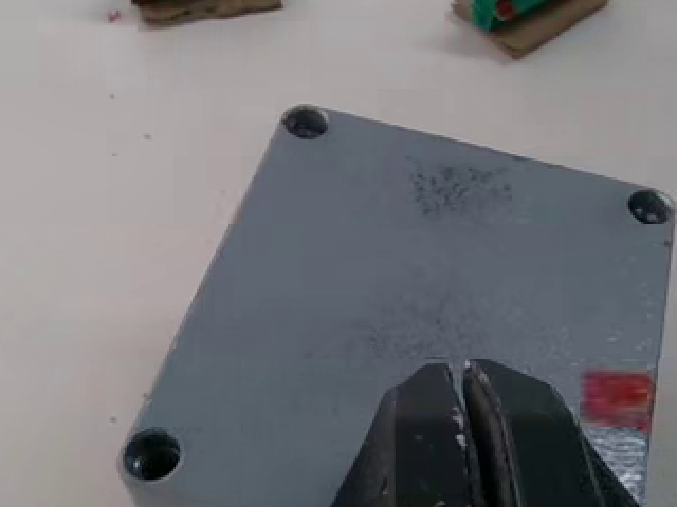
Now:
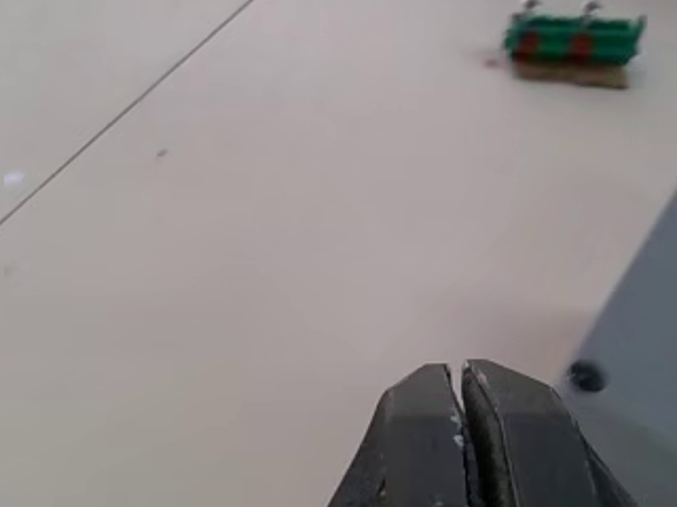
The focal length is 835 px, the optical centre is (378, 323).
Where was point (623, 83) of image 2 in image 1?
[277, 1]
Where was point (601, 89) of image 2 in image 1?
[253, 15]
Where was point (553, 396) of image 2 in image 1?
on the gripper
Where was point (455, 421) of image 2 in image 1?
on the gripper
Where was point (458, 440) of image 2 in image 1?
on the gripper
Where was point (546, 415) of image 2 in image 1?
on the gripper
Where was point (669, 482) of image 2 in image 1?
out of view
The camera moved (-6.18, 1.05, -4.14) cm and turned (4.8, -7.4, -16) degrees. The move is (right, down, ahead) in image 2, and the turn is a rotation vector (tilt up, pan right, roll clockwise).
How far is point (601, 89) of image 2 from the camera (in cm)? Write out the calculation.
Same point in image 1: (253, 15)
Lens distortion: small
Corrected for the turn = (253, 15) rotated by (-4.8, 7.4, 16) degrees = (439, 86)
Parallax in x = 439 − 601 = -162 px
Pixels from centre = 439 − 378 = 61 px
Depth = (focal length × move right − pixels from centre × move ahead) / parallax = (835 × (-6.18) − 61 × (-4.14)) / (-162) = (-5160.3 − (-252.54)) / (-162) = -4907.76 / (-162) = 30.3 cm
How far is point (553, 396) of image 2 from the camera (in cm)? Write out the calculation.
Same point in image 1: it moves with the camera, so can't triangulate
Depth by eye ≈ 8.1 cm
